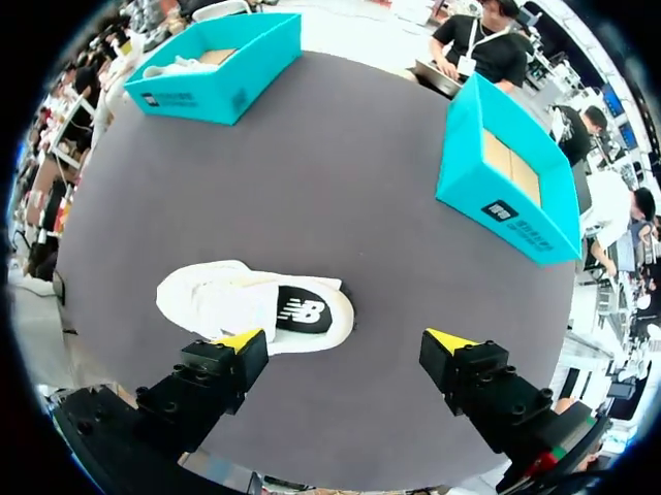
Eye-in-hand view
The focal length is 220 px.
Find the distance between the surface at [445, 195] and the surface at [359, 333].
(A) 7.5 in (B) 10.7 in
B

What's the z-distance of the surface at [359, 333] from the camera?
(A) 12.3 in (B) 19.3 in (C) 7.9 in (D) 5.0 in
A

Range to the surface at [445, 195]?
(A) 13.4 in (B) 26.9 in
A

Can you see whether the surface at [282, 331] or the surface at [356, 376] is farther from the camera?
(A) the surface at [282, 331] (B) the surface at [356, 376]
B

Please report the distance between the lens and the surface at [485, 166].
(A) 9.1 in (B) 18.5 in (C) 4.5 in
A

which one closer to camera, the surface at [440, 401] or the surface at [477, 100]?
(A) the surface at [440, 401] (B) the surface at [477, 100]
B

